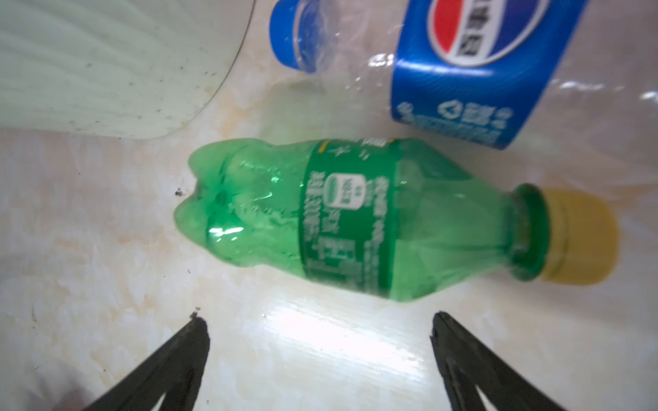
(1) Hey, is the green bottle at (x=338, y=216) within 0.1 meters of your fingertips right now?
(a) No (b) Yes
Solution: (b) Yes
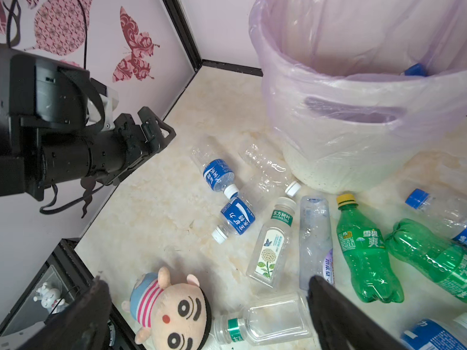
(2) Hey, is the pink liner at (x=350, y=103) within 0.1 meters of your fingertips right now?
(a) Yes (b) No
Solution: (b) No
